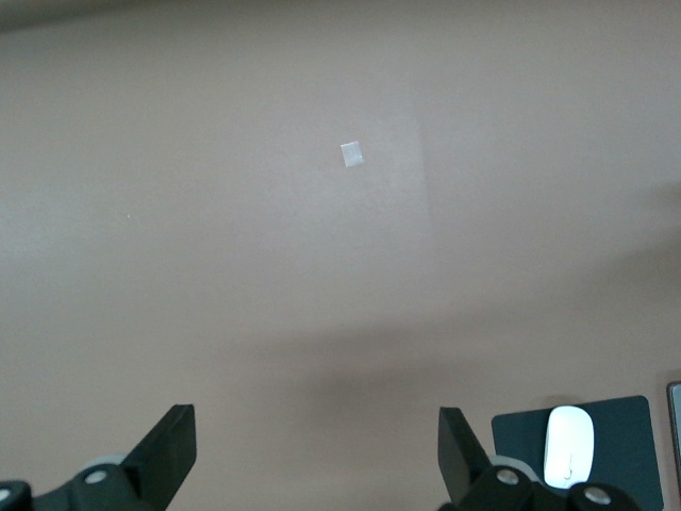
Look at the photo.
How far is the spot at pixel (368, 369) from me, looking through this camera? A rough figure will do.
Roughly 22 in from the viewpoint.

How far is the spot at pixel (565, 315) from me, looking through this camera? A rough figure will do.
Roughly 21 in from the viewpoint.

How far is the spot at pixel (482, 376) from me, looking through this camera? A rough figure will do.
Roughly 22 in from the viewpoint.

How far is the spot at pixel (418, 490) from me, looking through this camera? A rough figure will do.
Roughly 22 in from the viewpoint.

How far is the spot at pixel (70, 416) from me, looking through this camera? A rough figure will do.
Roughly 24 in from the viewpoint.

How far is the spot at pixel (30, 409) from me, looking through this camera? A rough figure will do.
Roughly 24 in from the viewpoint.

